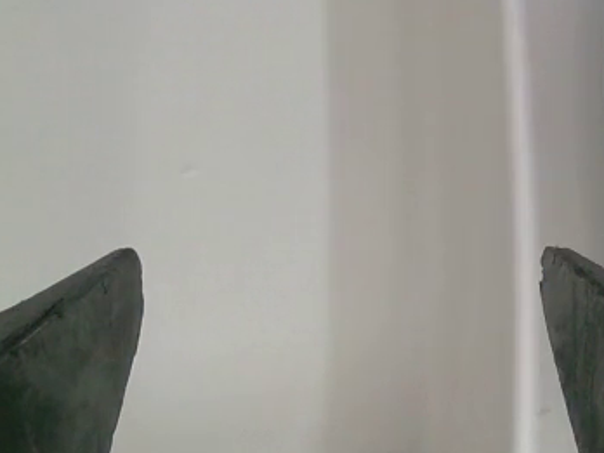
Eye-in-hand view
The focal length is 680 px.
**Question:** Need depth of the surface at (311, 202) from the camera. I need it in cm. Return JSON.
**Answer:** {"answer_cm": 38.9}

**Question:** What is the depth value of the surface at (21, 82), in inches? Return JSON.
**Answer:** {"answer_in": 15.3}

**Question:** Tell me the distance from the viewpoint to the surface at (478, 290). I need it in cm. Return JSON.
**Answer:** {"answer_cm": 34.6}

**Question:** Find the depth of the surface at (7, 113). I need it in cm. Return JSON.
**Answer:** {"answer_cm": 38.7}

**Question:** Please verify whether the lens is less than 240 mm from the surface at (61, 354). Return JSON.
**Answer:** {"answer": true}

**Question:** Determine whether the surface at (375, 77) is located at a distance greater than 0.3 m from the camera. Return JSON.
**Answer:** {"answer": true}

